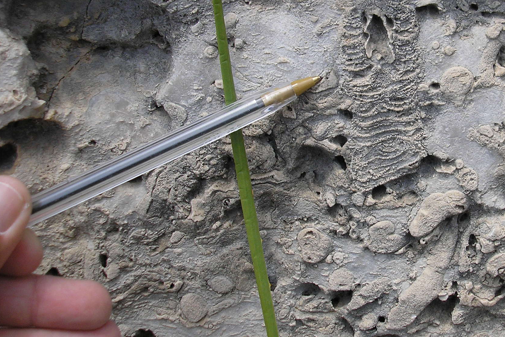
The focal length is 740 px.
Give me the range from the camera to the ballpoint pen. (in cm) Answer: 25.7
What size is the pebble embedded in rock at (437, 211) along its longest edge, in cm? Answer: 2.5
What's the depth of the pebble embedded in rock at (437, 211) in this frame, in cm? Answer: 28.2
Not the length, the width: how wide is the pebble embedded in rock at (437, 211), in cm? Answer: 1.1
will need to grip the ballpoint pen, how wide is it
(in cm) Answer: 0.8
